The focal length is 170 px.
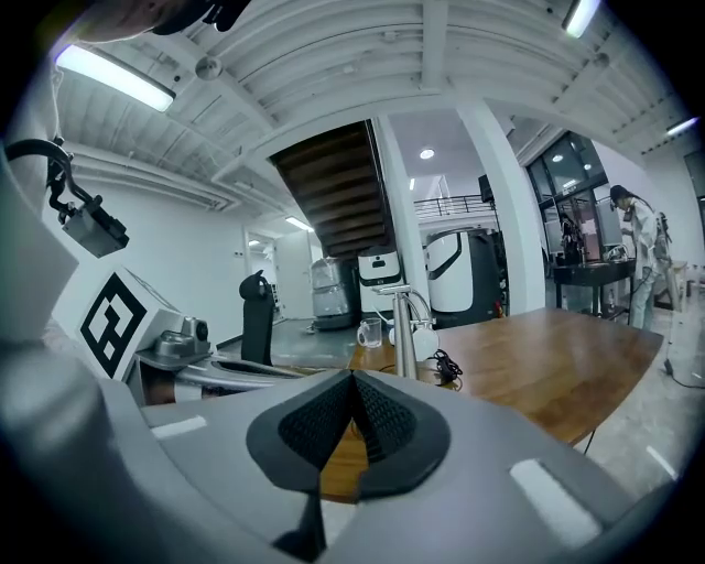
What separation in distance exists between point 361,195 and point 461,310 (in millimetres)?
1906

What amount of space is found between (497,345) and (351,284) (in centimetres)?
217.1

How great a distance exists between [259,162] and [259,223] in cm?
164.1

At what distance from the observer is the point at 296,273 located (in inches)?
132.55

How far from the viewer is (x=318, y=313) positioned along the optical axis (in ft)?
8.156

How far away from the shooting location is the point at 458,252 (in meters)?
1.436

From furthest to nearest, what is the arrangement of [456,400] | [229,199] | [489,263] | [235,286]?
[235,286]
[229,199]
[489,263]
[456,400]

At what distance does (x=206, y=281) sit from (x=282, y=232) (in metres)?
1.967

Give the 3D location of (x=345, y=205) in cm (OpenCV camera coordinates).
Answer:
(-12.7, -121.7, 239.3)

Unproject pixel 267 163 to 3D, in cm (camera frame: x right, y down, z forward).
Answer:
(-104.2, -146.4, 160.8)

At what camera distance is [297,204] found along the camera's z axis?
7.628ft

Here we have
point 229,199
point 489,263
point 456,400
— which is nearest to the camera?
point 456,400

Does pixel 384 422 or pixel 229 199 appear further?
pixel 229 199

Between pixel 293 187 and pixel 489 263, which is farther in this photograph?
pixel 293 187

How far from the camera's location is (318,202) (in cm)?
228.4

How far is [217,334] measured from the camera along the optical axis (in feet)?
6.582

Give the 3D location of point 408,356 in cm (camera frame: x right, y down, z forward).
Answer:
(8.3, 11.0, 23.7)

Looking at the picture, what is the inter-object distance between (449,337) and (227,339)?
2.890m

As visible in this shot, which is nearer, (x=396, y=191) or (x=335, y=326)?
(x=396, y=191)

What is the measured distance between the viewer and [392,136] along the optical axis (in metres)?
1.212

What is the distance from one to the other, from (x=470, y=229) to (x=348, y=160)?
160.0cm

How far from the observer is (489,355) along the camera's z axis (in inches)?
14.73

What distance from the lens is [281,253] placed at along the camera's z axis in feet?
11.308
